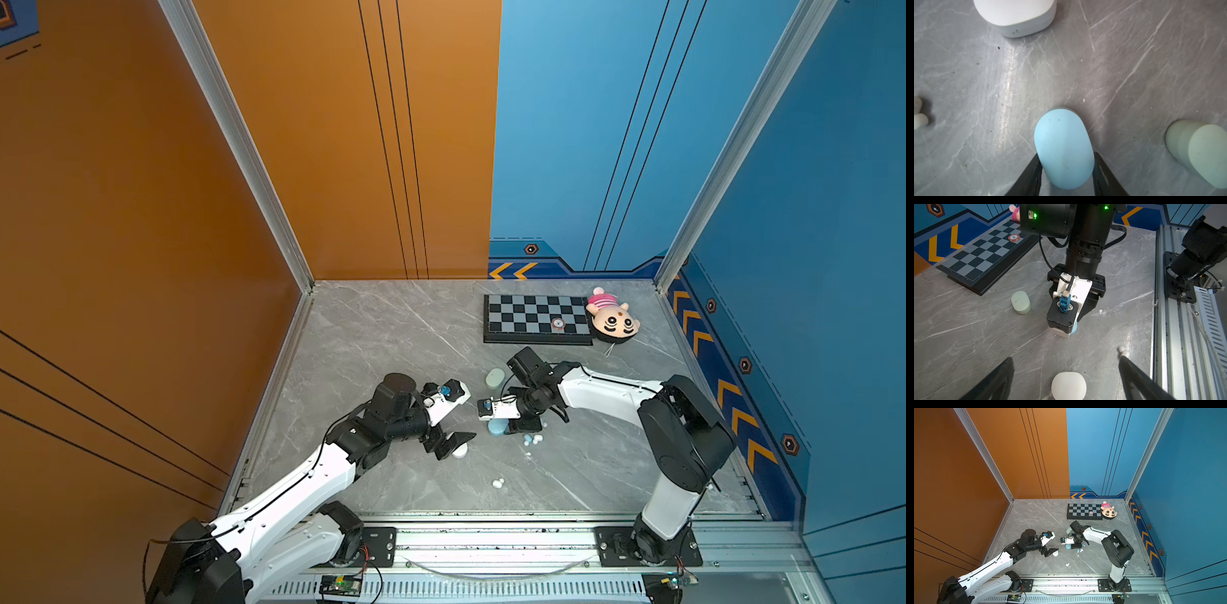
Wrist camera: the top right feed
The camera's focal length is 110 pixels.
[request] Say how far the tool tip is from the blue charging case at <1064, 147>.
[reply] 21 millimeters
